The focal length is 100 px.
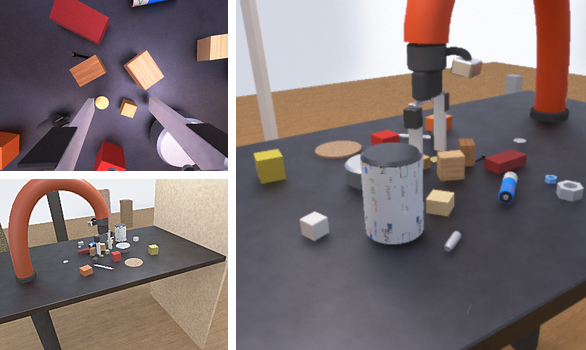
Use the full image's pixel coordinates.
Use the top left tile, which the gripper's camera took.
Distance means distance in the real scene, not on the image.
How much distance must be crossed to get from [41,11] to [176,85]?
0.777 ft

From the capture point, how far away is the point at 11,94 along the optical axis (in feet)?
0.533

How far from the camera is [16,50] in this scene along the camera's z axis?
0.150 m

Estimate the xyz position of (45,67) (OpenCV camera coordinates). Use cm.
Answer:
(-10.9, -2.9, 15.6)

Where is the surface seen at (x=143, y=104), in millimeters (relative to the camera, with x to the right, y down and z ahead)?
(51, 33, 170)

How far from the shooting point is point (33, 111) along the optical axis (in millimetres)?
169

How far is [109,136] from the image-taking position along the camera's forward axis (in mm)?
180

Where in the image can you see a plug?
(51,123)

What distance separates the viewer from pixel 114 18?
145mm

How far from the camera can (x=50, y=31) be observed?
0.480ft

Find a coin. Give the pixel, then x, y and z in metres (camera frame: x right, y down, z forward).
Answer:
(102,102), at (-0.020, 0.029, 0.166)

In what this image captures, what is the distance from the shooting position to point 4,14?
141 mm

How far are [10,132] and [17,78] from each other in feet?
0.333

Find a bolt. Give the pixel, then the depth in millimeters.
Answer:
(79,55), 148 millimeters

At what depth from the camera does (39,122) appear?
0.173 meters

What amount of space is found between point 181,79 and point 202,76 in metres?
0.036

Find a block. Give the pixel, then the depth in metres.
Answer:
(128, 108), 0.150 metres

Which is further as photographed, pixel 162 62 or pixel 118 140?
pixel 118 140

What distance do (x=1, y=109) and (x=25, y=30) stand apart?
139mm
